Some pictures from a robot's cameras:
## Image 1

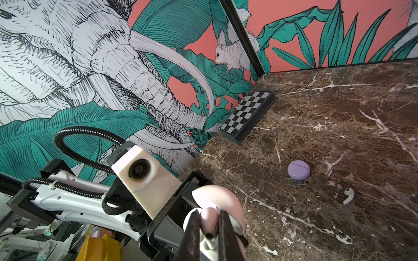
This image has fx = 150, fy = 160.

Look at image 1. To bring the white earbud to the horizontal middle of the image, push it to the left.
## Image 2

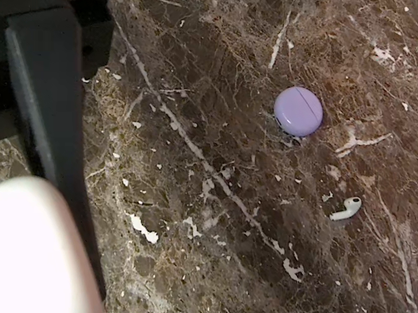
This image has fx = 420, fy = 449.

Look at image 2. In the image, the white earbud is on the right.
